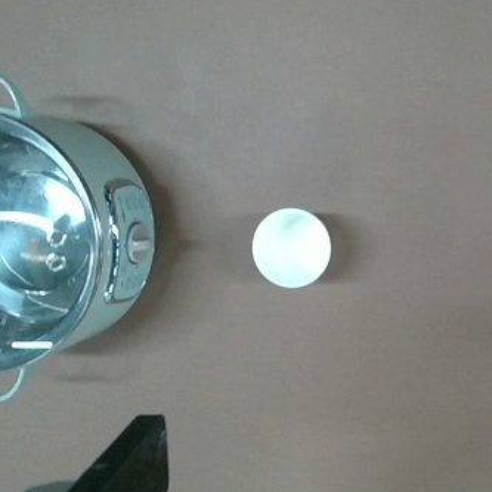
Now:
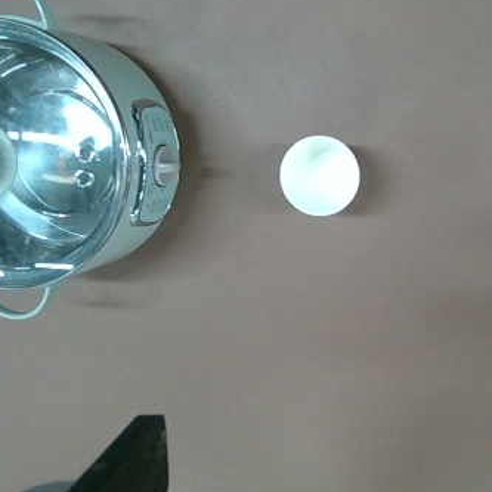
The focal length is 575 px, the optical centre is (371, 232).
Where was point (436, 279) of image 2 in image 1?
[415, 343]
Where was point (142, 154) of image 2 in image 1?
[115, 232]
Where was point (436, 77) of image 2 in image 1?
[405, 144]
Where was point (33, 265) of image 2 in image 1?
[9, 346]
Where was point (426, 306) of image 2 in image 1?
[406, 370]
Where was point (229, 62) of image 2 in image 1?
[203, 137]
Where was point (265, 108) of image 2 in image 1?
[239, 180]
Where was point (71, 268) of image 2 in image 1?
[50, 346]
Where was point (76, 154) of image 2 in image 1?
[47, 238]
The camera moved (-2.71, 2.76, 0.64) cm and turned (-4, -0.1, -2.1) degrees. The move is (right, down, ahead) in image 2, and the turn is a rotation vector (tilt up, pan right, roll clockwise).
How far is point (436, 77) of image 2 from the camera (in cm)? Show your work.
Match in image 1: (405, 144)
Lens distortion: small
Corrected for the turn = (405, 144) rotated by (4, 0.1, 2.1) degrees = (410, 104)
Shift in y = 104 − 77 = 27 px
Pixels from centre = 104 − 232 = -128 px
Depth = (focal length × move down − pixels from centre × move ahead) ÷ shift = (575 × 2.76 − (-128) × 0.64) ÷ 27 = (1587 − (-81.92)) ÷ 27 = 1668.92 ÷ 27 = 61.8 cm
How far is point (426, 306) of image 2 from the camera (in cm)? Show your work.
Match in image 1: (406, 370)
Lens distortion: small
Corrected for the turn = (406, 370) rotated by (4, 0.1, 2.1) degrees = (402, 329)
Shift in x = 402 − 426 = -24 px
Pixels from centre = 402 − 371 = 31 px
Depth = (focal length × move right − pixels from centre × move ahead) ÷ shift = (575 × (-2.71) − 31 × 0.64) ÷ (-24) = (-1558.25 − 19.84) ÷ (-24) = -1578.09 ÷ (-24) = 65.8 cm
